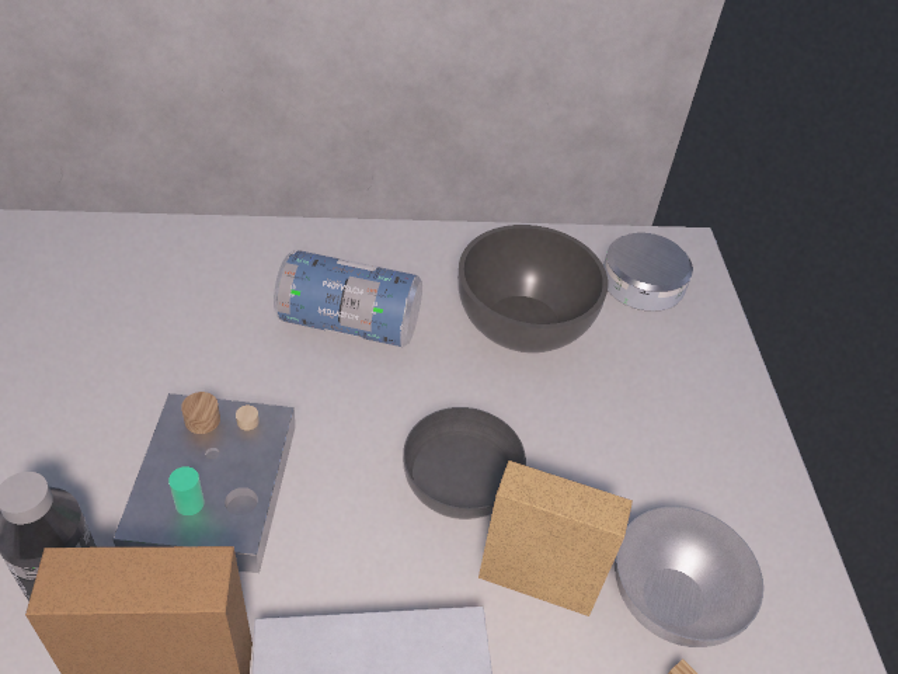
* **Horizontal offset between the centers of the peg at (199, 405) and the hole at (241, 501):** 8.4 cm
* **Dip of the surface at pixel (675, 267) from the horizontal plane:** 0°
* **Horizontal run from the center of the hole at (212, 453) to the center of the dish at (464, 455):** 19.5 cm
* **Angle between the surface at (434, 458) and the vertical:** 90°
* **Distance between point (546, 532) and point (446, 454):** 15.6 cm
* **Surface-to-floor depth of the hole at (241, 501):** 1.1 cm
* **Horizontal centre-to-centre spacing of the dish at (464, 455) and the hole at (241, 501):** 17.3 cm
